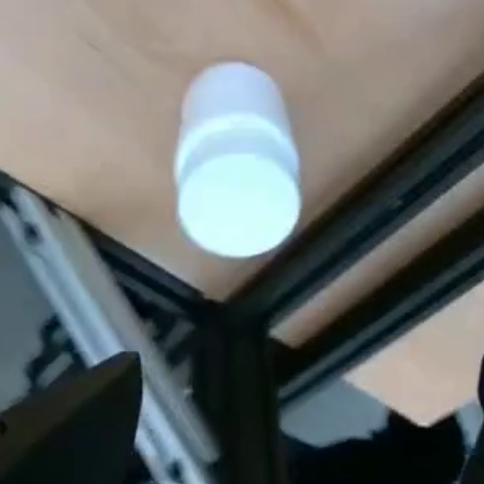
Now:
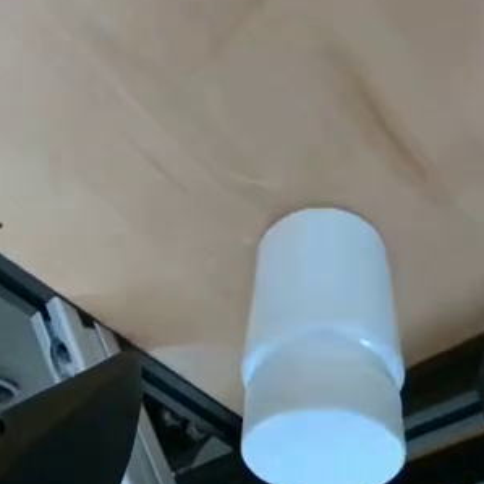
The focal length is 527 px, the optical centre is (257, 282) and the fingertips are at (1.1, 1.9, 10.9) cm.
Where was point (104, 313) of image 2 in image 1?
[65, 199]
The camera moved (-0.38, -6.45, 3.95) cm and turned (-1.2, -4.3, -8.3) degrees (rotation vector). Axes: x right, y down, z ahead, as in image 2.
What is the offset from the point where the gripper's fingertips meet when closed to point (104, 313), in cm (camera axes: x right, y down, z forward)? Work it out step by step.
In image 1: (65, 199)
Lens distortion: small
Without the rotation = (65, 199) rotated by (1.2, 4.3, 8.3) degrees = (122, 166)
Parallax in y = 166 - 313 = -147 px
Pixels from centre = 166 - 282 = -116 px
Depth = (focal length * move down - pixels from centre * move ahead) / parallax = (527 * (-6.45) - (-116) * 3.95) / (-147) = (-3399.15 - (-458.2)) / (-147) = -2940.95 / (-147) = 20.0 cm
Right of the camera = (x - centre x) * depth / focal length = (104 - 257) * 20.0 / 527 = -5.8 cm
Down from the camera = (y - centre y) * depth / focal length = (313 - 282) * 20.0 / 527 = 1.2 cm
From the fingertips = (right, down, depth) - fingertips = (-5.8, 1.2, 20.0) - (1.1, 1.9, 10.9) = (-6.9, -0.7, 9.1) cm
Between the fingers? no
